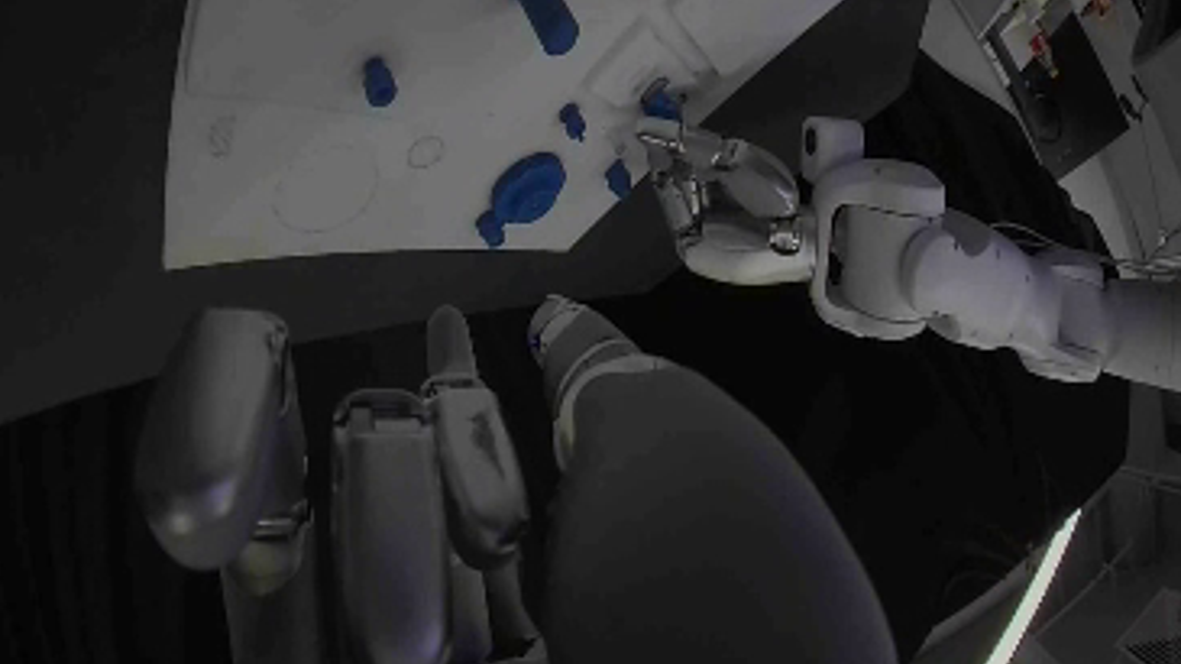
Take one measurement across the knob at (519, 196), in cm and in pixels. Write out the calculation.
Real size ≈ 5.6 cm
Opposite edges: (497, 212), (561, 169)
Apparent size = √((561 - 497)² + (212 - 169)²) = 77 px
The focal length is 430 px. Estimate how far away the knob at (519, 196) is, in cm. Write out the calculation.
Depth = focal length · real size / apparent size = 430 · 5.6 / 77 = 31.3 cm
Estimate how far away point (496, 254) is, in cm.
41.2
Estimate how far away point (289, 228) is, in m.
0.224
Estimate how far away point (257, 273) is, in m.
0.240
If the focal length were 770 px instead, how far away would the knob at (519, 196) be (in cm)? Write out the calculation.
Depth = focal length · real size / apparent size = 770 · 5.6 / 77 = 56.0 cm
